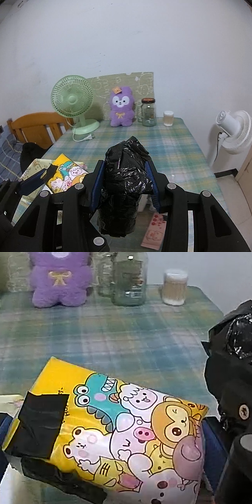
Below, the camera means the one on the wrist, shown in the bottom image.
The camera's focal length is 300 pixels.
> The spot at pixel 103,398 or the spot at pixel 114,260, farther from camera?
The spot at pixel 114,260.
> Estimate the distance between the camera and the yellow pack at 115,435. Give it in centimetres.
Approximately 10.8 centimeters.
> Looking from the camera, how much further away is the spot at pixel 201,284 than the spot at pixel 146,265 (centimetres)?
Approximately 17.4 centimeters.
